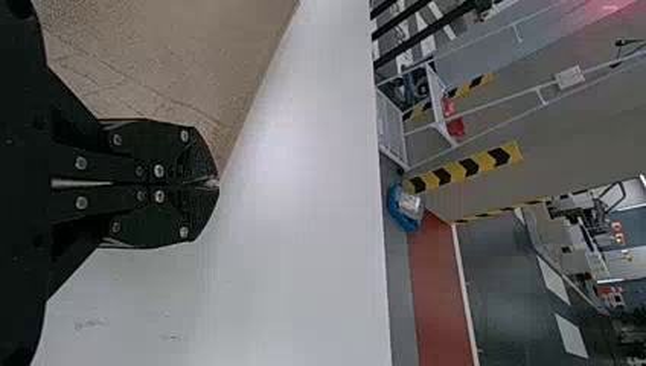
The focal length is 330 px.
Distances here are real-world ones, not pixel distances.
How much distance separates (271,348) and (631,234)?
13599 mm

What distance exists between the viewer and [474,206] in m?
2.60

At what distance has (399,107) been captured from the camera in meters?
2.87

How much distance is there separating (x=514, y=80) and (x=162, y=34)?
2409 millimetres

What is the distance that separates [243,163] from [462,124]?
2.05 meters

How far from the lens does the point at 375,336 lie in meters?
0.38

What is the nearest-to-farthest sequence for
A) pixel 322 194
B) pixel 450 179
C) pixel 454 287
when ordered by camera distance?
1. pixel 322 194
2. pixel 450 179
3. pixel 454 287

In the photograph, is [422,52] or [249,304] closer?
[249,304]

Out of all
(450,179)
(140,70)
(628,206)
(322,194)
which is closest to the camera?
(140,70)

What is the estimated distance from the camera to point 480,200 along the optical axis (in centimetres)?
251.4

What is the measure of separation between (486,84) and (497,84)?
78 mm

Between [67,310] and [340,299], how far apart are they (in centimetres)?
24.0

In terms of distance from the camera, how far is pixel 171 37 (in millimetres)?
299

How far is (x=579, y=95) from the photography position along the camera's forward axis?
6.039 feet

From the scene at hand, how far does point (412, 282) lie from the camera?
6.911ft

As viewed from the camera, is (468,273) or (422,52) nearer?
(468,273)

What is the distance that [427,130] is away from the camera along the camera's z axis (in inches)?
98.00

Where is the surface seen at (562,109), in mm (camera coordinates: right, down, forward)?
(1347, -416, 1878)

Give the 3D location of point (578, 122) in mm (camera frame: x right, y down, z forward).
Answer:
(1377, -324, 1802)

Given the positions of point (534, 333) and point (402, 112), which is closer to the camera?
point (402, 112)

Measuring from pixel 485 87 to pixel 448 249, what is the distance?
131.2cm

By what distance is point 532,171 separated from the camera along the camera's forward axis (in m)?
2.14

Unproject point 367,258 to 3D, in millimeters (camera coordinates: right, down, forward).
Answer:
(51, 97, 420)
